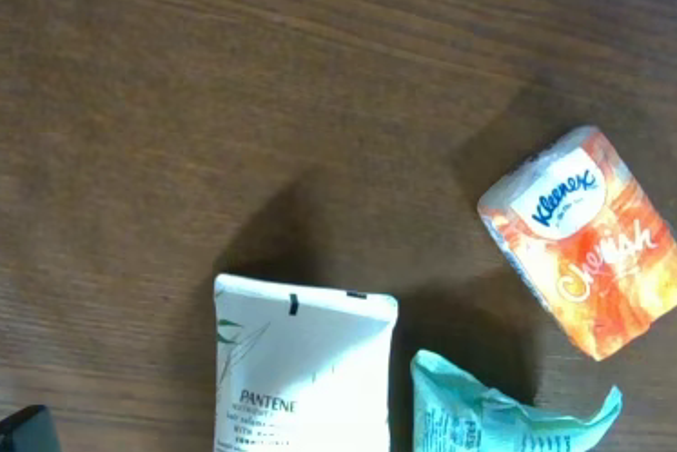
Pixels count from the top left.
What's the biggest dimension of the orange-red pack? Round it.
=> 3 inches
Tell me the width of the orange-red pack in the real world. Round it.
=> 2 inches
